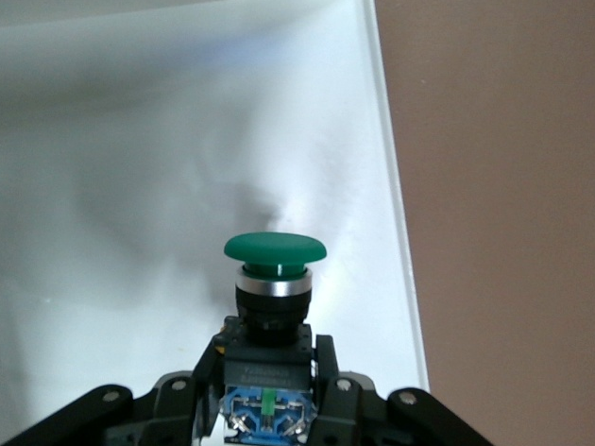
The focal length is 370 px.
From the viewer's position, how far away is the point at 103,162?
0.213 m

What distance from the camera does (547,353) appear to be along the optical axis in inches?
10.47

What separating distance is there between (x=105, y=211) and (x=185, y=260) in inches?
2.17

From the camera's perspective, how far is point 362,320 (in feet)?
0.807

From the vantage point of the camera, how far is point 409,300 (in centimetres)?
25.0

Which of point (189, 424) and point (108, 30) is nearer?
point (189, 424)

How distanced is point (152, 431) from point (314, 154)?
0.571 ft

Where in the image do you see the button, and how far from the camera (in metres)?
(274, 281), 0.144 metres

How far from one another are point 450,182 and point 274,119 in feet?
0.406

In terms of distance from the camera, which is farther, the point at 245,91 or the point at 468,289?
the point at 468,289

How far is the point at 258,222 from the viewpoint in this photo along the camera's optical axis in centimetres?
22.9

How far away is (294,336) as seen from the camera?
14.8 cm

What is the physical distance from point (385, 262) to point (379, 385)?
0.283 feet

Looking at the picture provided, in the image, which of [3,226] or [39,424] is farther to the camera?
[3,226]

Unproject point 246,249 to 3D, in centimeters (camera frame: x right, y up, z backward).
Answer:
(-2.0, -1.1, -14.7)

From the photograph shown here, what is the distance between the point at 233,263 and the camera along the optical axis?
0.231m

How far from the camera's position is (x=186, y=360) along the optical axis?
234mm

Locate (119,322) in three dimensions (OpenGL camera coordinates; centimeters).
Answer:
(-11.1, -6.2, -22.6)
